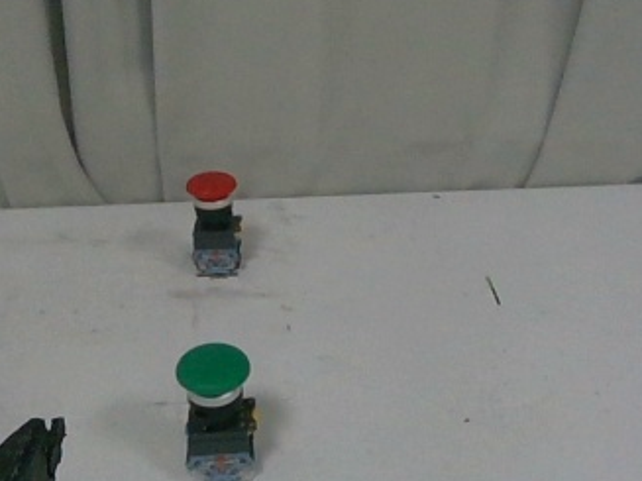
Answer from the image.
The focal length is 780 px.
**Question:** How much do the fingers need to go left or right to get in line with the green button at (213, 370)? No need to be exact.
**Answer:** Maybe 45 millimeters to the left.

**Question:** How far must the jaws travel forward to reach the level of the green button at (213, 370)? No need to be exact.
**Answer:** 240 millimeters from the fingertips.

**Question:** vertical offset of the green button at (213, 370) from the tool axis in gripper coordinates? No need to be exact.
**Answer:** The gripper should go 186 millimeters down.

